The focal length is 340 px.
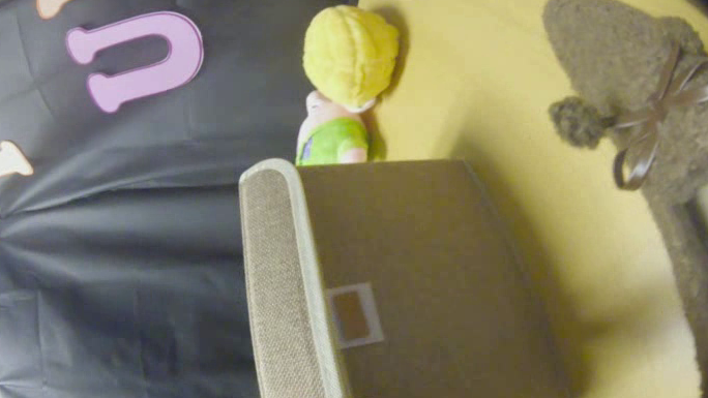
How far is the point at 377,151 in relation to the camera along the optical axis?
0.54 metres

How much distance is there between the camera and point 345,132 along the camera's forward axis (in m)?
0.50

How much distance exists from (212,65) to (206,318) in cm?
74.8

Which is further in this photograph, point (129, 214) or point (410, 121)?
point (129, 214)

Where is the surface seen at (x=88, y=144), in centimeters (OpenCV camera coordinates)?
(-74.2, -24.1, 75.3)

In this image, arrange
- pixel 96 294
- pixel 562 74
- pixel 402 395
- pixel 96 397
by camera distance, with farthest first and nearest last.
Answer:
pixel 96 294 → pixel 96 397 → pixel 562 74 → pixel 402 395

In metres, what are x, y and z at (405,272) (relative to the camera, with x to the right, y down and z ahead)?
(0.031, 0.049, 0.196)

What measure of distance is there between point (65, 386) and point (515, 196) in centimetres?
117.9

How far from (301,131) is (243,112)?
0.36 meters

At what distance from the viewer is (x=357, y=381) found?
141 millimetres

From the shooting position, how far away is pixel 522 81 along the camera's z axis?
0.757ft

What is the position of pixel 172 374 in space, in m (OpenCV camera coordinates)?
(-0.495, 0.511, 0.696)

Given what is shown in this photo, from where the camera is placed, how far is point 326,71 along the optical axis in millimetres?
409

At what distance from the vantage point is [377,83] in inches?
16.38

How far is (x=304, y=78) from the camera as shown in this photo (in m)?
0.78

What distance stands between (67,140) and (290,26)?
694 mm

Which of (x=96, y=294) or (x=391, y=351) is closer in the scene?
(x=391, y=351)

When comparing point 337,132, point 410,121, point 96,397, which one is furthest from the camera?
point 96,397

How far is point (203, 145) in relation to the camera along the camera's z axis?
876 mm

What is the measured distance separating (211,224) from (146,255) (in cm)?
23.0

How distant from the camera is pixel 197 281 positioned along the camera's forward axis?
0.85m

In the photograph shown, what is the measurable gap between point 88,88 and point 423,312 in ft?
3.00

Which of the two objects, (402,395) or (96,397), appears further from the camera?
(96,397)
